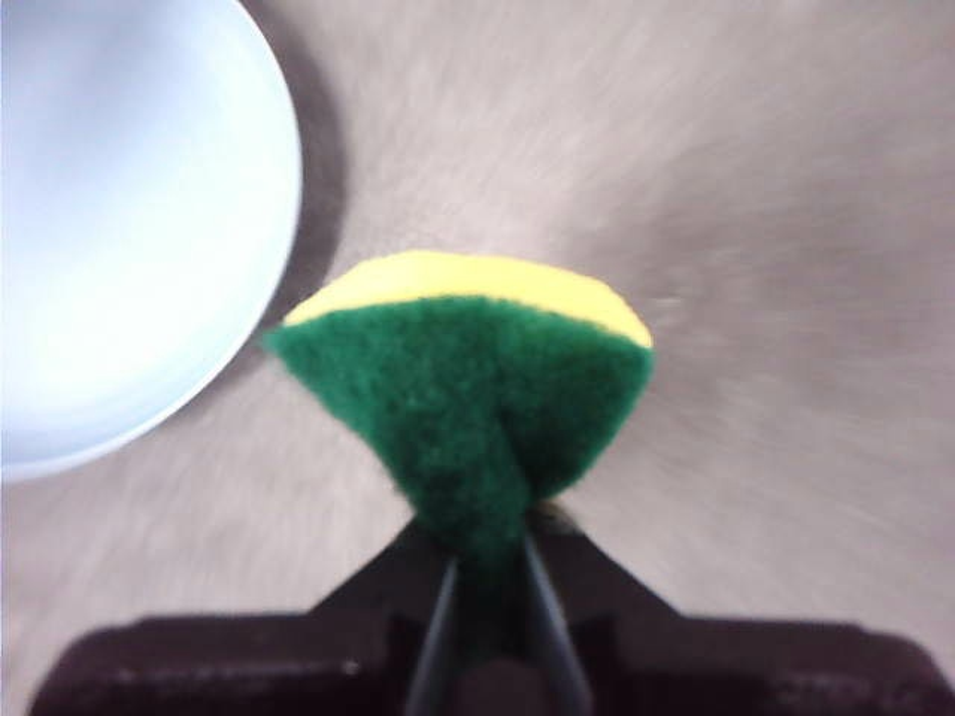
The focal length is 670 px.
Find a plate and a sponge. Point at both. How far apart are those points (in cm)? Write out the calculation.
Plate: at (154, 149), depth ≈ 25.4 cm
Sponge: at (485, 372), depth ≈ 9.8 cm
Difference in the image plane ≈ 14.8 cm
Depth difference = 25.4 − 9.8 = 15.6 cm
Distance = √(difference in the image plane² + depth difference²) = √(14.8² + 15.6²) = 21.5 cm
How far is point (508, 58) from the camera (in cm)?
26.6
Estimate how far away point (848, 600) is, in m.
0.241
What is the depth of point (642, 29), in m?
0.268
